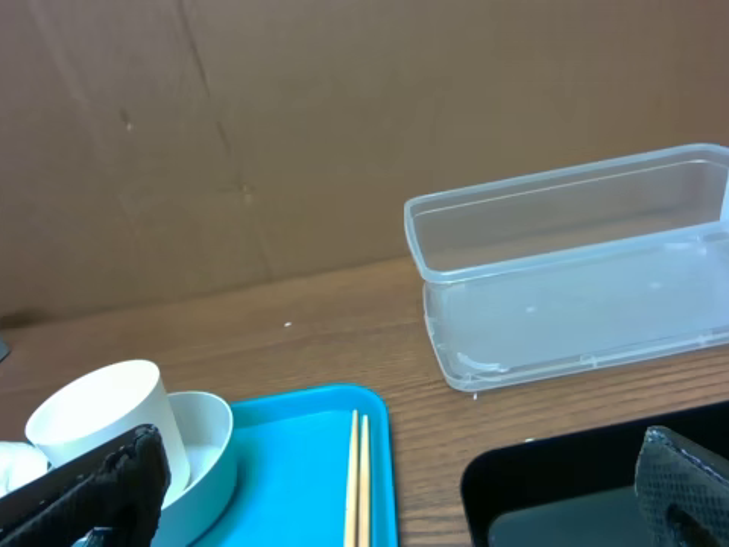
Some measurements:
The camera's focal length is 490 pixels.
| front-most of the point at (252, 316), the point at (634, 376) | the point at (634, 376) |
| camera-to-point at (201, 198) distance | 24.1 inches |
| nearest pick (the point at (702, 439), the point at (347, 493)) | the point at (702, 439) |
| the point at (154, 373) depth estimate | 12.9 inches |
| distance the point at (252, 316) to the point at (154, 373) | 10.0 inches |
| dist the point at (702, 439) to the point at (615, 335) | 4.5 inches |
| the point at (615, 335) depth (from camera) | 14.4 inches |
| point-to-point distance the point at (201, 198)–the point at (634, 376) | 19.8 inches |
